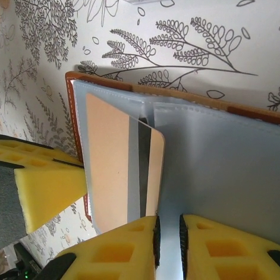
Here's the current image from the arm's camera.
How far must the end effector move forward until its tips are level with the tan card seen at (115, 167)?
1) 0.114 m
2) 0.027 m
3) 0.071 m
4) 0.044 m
2
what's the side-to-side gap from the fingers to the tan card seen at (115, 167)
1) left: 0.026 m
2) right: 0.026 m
1
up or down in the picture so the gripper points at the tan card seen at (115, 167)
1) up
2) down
1
